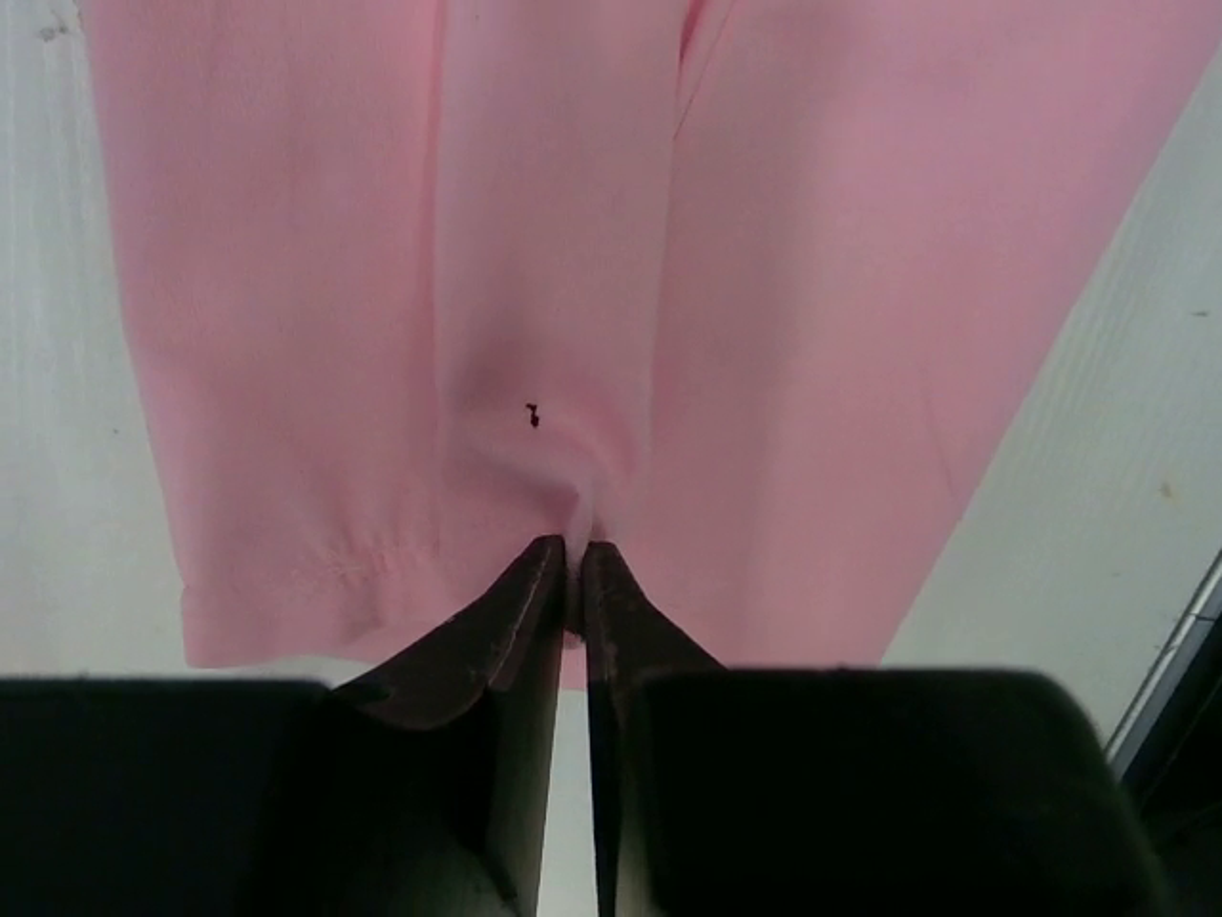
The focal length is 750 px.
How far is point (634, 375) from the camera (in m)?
0.16
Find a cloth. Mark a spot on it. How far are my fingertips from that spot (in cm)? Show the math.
Where the fingertips would meet: at (575, 555), depth ~ 14.9 cm
Cloth: at (701, 285), depth ~ 16.2 cm
Forward = object depth - fingertip depth = 16.2 - 14.9 = 1.3 cm
Right of the fingertips ~ 2.7 cm
Down from the fingertips ~ -5.7 cm
Distance = sqrt(forward**2 + right**2 + down**2) = sqrt(1.3**2 + 2.7**2 + (-5.7)**2) = 6.4 cm
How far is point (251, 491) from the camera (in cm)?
16.2
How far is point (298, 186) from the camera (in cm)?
14.4
